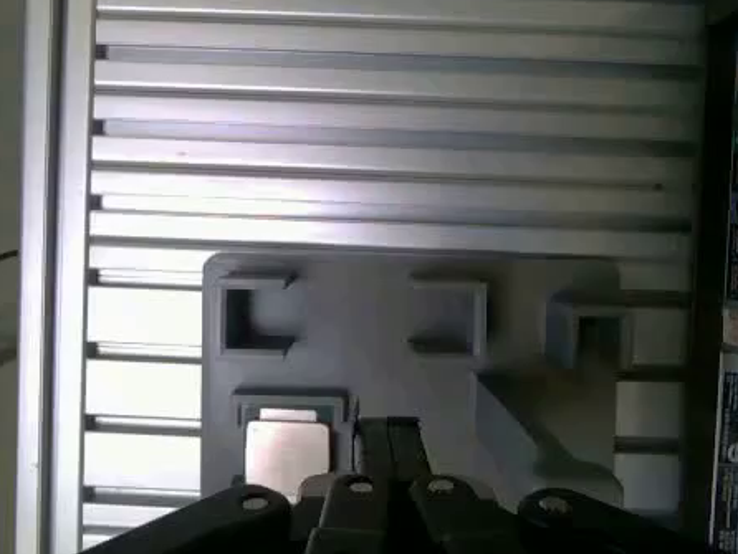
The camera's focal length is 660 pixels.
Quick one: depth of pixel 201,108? 0.336 m.
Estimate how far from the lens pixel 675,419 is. 0.358 m.
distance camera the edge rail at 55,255 0.343 m.
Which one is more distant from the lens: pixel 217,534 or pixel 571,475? Pixel 571,475.
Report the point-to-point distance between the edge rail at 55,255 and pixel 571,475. 0.277 m.
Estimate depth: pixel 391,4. 0.335 m.
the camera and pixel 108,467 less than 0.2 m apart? No.
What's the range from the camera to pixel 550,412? 0.350 m.
